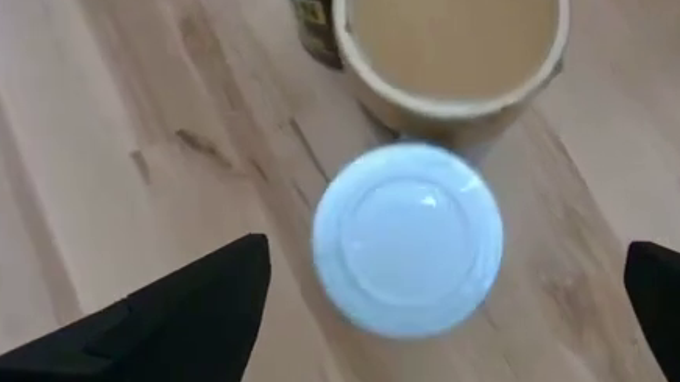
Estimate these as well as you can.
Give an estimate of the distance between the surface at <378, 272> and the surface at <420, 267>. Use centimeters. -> 1.0 cm
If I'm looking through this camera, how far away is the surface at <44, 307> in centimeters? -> 23.7 cm
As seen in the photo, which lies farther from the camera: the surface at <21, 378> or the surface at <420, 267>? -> The surface at <420, 267>
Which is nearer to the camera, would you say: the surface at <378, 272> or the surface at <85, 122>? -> The surface at <378, 272>
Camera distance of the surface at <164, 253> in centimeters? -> 23.4 cm
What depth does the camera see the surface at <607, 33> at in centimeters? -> 22.4 cm
